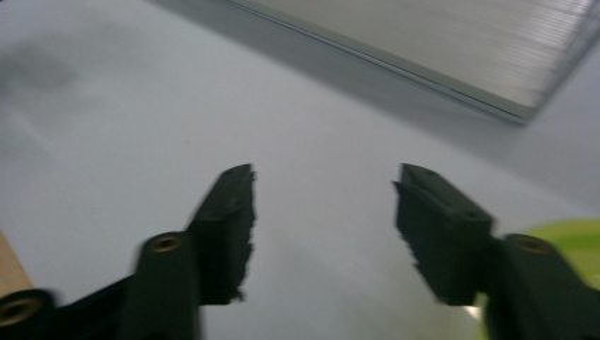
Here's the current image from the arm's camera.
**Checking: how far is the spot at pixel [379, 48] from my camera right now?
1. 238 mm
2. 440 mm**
1.

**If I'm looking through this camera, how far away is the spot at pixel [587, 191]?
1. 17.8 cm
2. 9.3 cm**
1.

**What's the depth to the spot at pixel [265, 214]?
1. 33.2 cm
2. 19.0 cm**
2.

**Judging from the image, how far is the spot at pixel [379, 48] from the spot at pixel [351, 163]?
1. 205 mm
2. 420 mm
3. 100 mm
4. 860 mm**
3.

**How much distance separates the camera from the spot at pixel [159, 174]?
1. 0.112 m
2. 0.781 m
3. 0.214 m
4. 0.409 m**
3.

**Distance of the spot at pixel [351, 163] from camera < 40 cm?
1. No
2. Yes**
2.

